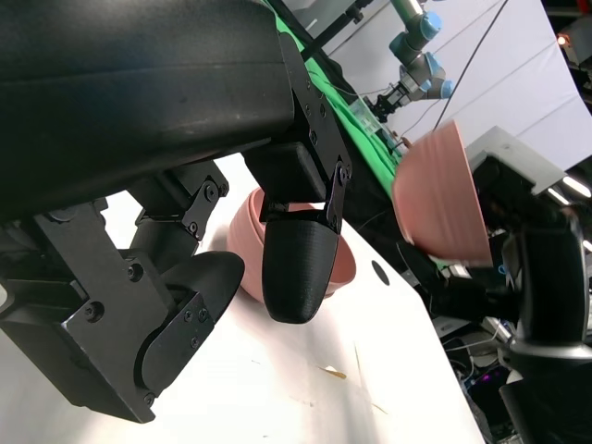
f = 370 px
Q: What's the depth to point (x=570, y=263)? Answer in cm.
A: 21.7 centimeters
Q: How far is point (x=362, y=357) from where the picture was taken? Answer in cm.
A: 43.4 centimeters
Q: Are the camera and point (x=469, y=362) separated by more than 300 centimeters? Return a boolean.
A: False
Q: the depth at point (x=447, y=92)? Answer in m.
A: 1.571 meters
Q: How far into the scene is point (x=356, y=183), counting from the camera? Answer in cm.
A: 105.3 centimeters
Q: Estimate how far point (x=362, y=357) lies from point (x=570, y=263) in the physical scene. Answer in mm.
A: 271 millimeters
